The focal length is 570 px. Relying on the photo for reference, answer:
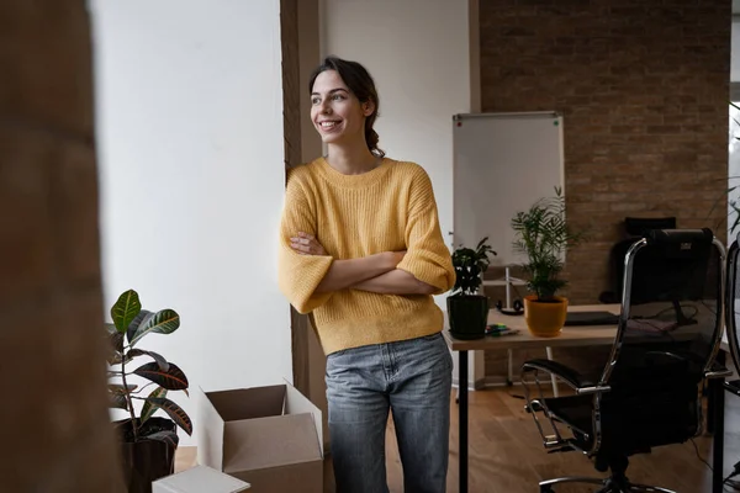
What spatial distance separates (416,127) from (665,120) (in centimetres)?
215

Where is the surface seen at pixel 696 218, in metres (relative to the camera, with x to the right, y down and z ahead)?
(2.79, -0.24, 4.89)

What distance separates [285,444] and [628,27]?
15.5ft

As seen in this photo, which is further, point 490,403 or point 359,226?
point 490,403

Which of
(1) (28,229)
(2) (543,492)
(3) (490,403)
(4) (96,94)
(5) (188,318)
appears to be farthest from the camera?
(3) (490,403)

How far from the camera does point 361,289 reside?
156 centimetres

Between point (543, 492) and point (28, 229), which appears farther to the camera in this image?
point (543, 492)

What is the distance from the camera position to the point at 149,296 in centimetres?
200

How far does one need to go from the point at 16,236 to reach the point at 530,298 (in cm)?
247

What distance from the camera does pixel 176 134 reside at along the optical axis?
1.97 meters

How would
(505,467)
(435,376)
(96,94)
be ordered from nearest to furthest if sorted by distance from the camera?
1. (96,94)
2. (435,376)
3. (505,467)

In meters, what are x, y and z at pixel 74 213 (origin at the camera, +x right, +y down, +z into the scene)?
(-0.18, -0.02, 0.36)

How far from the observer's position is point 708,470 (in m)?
3.01

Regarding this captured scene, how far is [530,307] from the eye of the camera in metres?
2.55

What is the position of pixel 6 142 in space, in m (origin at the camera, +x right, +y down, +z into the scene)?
(-0.19, -0.05, 0.29)

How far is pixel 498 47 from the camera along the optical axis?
4676mm

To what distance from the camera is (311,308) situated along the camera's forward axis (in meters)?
1.54

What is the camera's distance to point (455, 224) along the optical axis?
454 cm

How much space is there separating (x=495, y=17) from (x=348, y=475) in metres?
4.12

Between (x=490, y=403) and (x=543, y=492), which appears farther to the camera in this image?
(x=490, y=403)

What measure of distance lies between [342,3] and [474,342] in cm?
314

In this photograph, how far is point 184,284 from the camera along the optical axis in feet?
6.59

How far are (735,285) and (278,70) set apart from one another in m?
2.00
